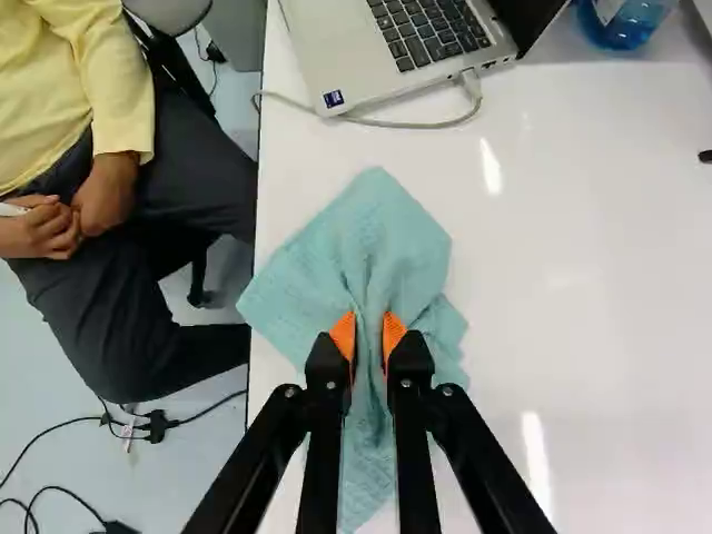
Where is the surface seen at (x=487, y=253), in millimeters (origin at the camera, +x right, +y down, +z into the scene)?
(110, -23, 240)

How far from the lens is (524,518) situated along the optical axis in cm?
7.7

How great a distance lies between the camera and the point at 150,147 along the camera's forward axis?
442 millimetres

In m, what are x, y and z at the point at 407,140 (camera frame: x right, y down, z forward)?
(0.042, -0.140, 0.270)

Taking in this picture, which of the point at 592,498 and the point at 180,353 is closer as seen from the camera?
the point at 592,498

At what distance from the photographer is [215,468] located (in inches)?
36.12

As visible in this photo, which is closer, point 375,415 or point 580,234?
point 375,415

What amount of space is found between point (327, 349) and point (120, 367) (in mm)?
518

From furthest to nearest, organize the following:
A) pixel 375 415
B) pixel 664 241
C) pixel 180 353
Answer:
pixel 180 353 > pixel 664 241 > pixel 375 415

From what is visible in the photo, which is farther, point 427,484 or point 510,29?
point 510,29

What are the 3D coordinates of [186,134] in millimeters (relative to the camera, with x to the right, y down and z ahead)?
(-328, -263, 476)

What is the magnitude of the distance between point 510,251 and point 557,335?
0.08m

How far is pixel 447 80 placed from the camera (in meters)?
0.28

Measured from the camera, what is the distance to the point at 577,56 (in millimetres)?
284

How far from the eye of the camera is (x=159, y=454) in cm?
93.7

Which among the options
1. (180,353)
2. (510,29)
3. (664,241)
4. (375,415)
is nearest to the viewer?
(375,415)

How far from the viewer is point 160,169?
459 millimetres

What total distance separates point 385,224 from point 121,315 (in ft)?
1.71

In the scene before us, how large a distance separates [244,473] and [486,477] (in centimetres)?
8.3

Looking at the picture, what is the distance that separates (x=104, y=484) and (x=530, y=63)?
1638 millimetres

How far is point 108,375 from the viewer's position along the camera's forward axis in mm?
436

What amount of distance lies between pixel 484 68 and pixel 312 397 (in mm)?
352

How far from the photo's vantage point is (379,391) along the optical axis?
165mm
